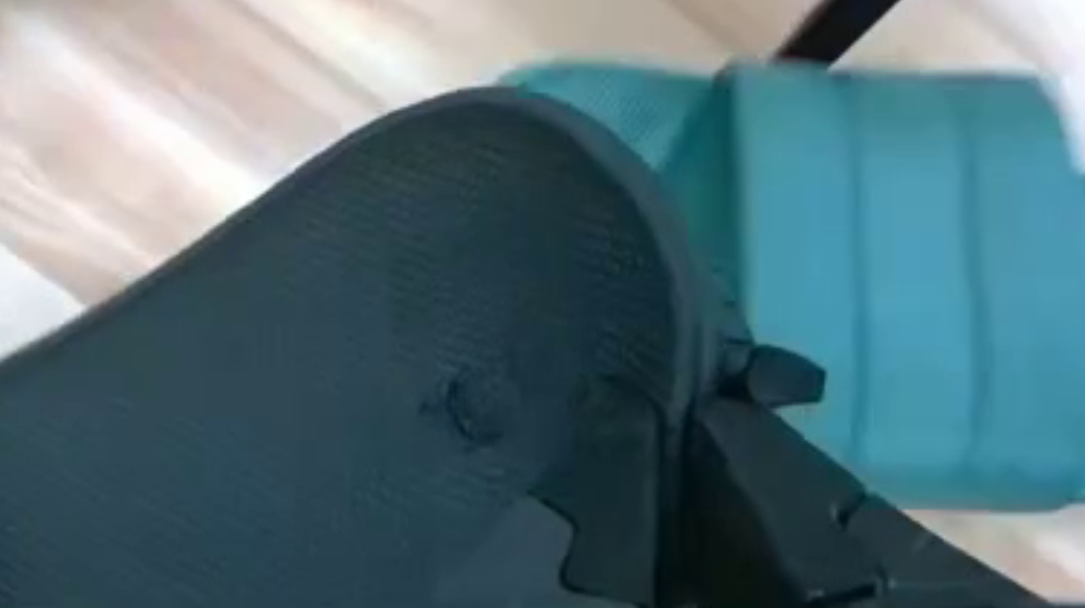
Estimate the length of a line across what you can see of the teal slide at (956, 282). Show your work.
Actual size ≈ 9.3 cm
Edge pixels: (948, 504), (965, 76)
Size in the image = √((965 - 948)² + (504 - 76)²) = 428 px
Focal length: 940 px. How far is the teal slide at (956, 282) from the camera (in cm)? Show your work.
Depth = focal length × actual size / size in the image = 940 × 9.3 / 428 = 20.4 cm
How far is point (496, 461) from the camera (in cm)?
11.9
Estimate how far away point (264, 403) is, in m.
0.133
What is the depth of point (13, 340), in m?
0.197
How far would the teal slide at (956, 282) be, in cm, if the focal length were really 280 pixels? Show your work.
Depth = focal length × actual size / size in the image = 280 × 9.3 / 428 = 6.1 cm
